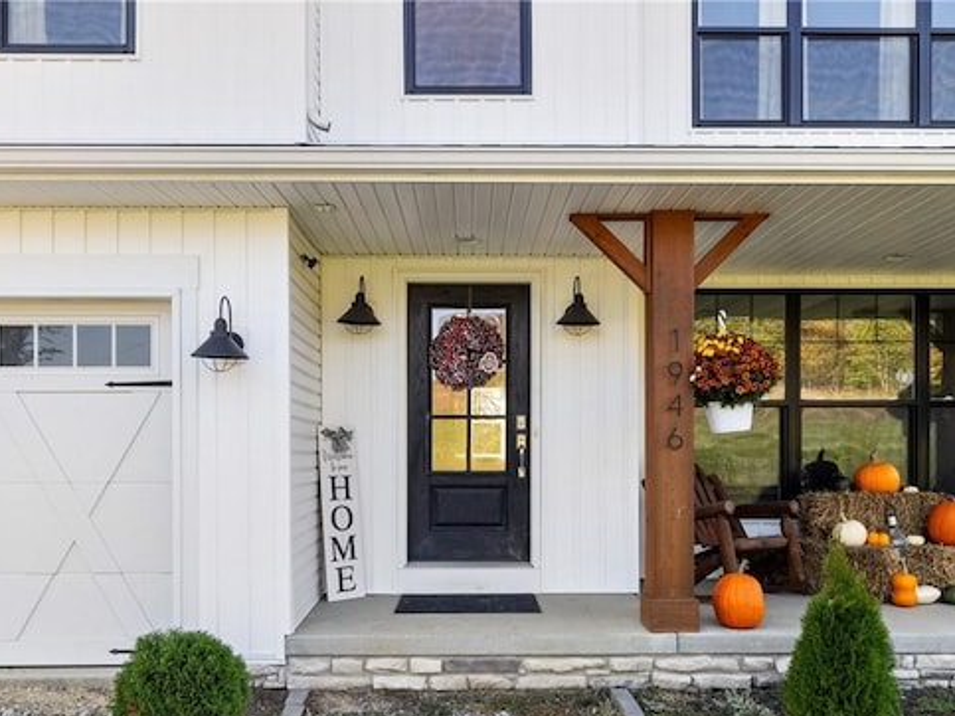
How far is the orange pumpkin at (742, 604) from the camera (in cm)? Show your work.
Opposite edges: (738, 571), (738, 629)
Real size ≈ 31.5 cm
Apparent size = 629 - 571 = 58 px
Focal length ≈ 760 px
Depth = focal length * real size / apparent size = 760 * 31.5 / 58 = 412.8 cm
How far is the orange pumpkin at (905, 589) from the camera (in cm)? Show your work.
Opposite edges: (904, 571), (904, 608)
Real size ≈ 22.4 cm
Apparent size = 608 - 571 = 37 px
Depth = focal length * real size / apparent size = 760 * 22.4 / 37 = 460.1 cm
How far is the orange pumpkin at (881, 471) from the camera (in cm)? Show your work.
Opposite edges: (852, 482), (903, 482)
Real size ≈ 33.9 cm
Apparent size = 903 - 852 = 51 px
Depth = focal length * real size / apparent size = 760 * 33.9 / 51 = 505.2 cm
